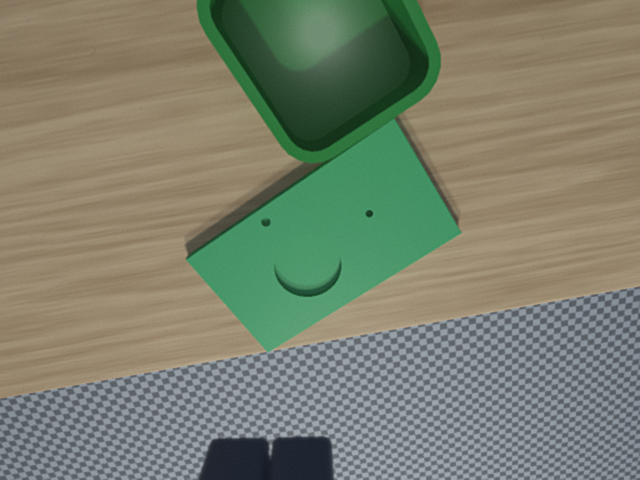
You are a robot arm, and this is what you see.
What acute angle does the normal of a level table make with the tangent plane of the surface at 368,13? 90 degrees
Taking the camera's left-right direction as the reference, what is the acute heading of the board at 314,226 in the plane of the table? 34 degrees
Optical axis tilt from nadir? 22 degrees
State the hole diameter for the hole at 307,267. 1.8 in
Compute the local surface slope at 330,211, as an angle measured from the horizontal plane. 0 degrees
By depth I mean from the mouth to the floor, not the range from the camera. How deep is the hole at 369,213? 0.2 in
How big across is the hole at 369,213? 0.2 in
